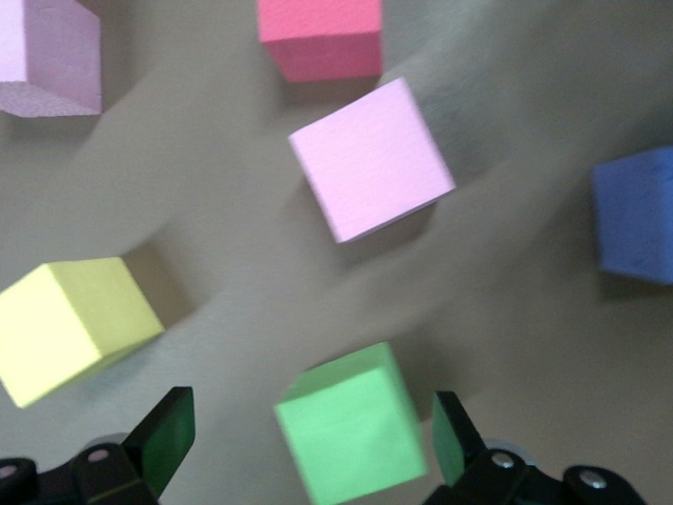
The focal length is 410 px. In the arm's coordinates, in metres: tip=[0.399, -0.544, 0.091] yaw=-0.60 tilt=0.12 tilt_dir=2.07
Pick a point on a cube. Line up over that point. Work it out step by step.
Cube: pixel (347, 416)
Spot straight below the gripper: (340, 347)
Gap right in the picture ≈ 0.009 m
Gap up in the picture ≈ -0.020 m
Picture right, in the arm's axes = (cos(yaw), sin(yaw)) = (cos(-0.60), sin(-0.60)) = (0.825, -0.565)
Picture up, in the arm's axes = (-sin(yaw), cos(yaw)) = (0.565, 0.825)
Move = gap right × picture right + gap up × picture up = 0.009 × (0.825, -0.565) + (-0.020) × (0.565, 0.825) = (-0.004, -0.022) m
New position = tip + move = (0.399, -0.544) + (-0.004, -0.022) = (0.395, -0.566) m
Length of the move = √((-0.004)² + (-0.022)²) = 0.022 m
Already lined up (within 0.02 m)? 0.022 ≥ 0.02, so no
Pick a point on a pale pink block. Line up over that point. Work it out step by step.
Pale pink block: pixel (374, 167)
Spot straight below the gripper: (340, 347)
Gap right in the picture ≈ 0.025 m
Gap up in the picture ≈ 0.103 m
Picture right, in the arm's axes = (cos(yaw), sin(yaw)) = (cos(-0.60), sin(-0.60)) = (0.825, -0.565)
Picture up, in the arm's axes = (-sin(yaw), cos(yaw)) = (0.565, 0.825)
Move = gap right × picture right + gap up × picture up = 0.025 × (0.825, -0.565) + 0.103 × (0.565, 0.825) = (0.079, 0.071) m
New position = tip + move = (0.399, -0.544) + (0.079, 0.071) = (0.478, -0.473) m
Length of the move = √(0.079² + 0.071²) = 0.106 m
Already lined up (within 0.02 m)? 0.106 ≥ 0.02, so no
